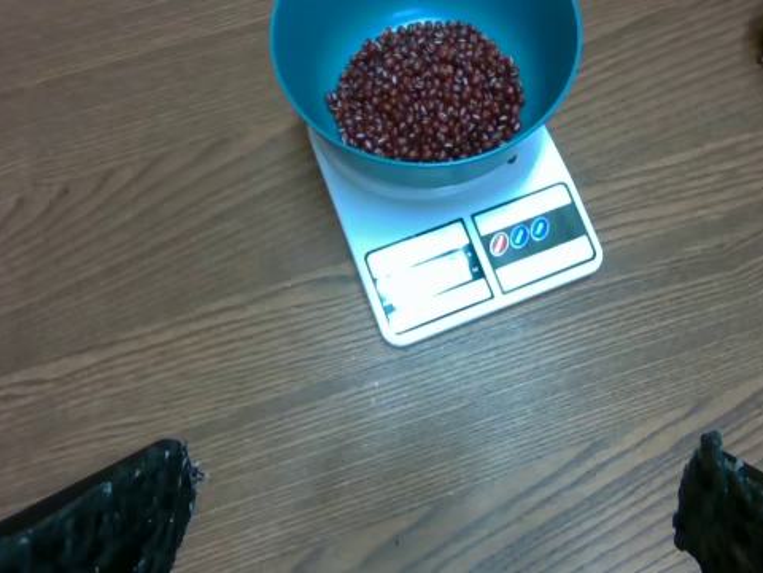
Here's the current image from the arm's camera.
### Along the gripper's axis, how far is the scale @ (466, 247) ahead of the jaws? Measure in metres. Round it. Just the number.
0.24

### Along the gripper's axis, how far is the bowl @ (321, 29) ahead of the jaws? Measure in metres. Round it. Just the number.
0.28

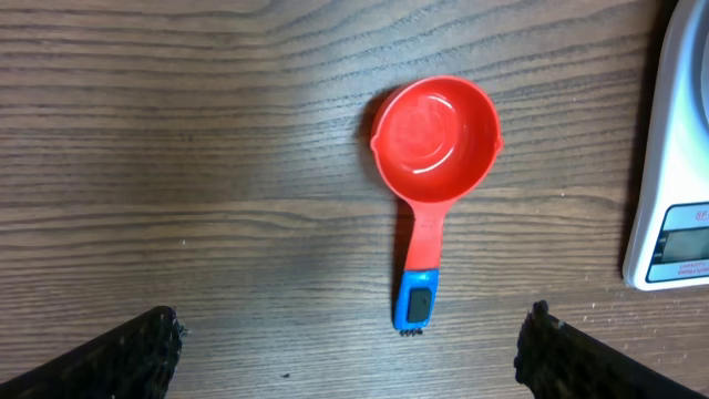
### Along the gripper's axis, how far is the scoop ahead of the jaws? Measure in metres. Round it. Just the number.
0.13

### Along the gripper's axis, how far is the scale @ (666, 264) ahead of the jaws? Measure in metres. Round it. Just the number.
0.12

